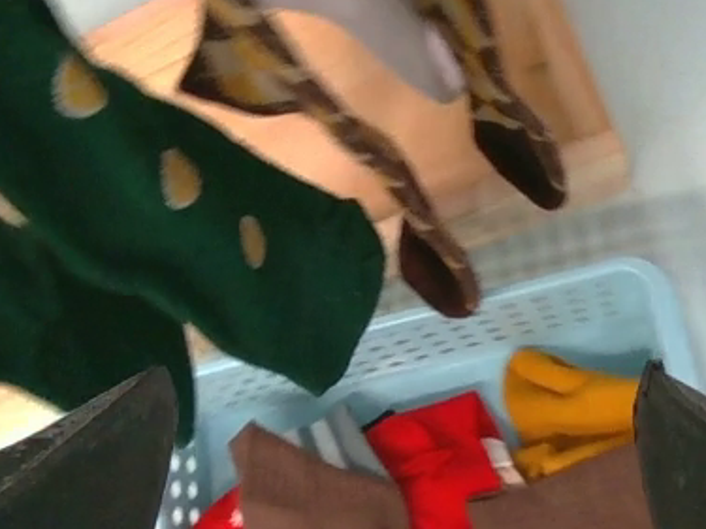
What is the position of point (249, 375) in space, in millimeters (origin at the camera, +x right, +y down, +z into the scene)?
(-54, 60, 439)

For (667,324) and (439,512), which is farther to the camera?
(439,512)

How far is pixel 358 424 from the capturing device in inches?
18.06

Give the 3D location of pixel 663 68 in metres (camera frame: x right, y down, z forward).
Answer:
(0.183, -0.115, 0.469)

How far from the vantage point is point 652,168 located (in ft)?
1.485

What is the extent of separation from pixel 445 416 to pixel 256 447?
101 millimetres

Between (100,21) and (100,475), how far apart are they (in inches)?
23.94

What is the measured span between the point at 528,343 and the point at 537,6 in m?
0.191

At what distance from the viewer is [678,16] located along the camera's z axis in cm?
47.6

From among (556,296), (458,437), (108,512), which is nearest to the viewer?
(108,512)

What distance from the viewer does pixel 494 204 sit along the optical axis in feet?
1.415

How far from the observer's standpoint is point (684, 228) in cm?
43.5

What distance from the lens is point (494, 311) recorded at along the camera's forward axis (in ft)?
1.308

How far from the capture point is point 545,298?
1.259ft

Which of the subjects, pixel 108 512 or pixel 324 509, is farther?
pixel 324 509

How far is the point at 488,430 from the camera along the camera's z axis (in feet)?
1.396

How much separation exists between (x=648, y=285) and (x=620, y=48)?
7.56 inches

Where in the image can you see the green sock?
[153,221]
